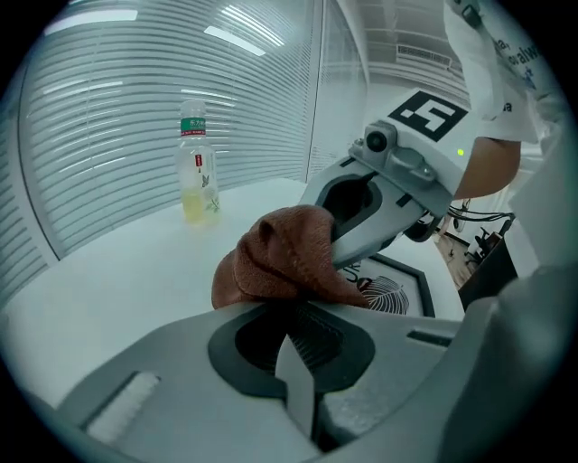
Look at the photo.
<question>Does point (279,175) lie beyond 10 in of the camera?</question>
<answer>Yes</answer>
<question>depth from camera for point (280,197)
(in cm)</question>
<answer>Depth: 38.8 cm.</answer>
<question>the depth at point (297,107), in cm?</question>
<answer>Depth: 54.2 cm.</answer>
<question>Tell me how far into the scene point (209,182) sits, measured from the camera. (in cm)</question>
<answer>It's about 21.4 cm away.</answer>
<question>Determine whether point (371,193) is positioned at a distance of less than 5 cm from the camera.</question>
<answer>No</answer>
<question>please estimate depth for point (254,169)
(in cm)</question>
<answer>It's 50.6 cm away.</answer>
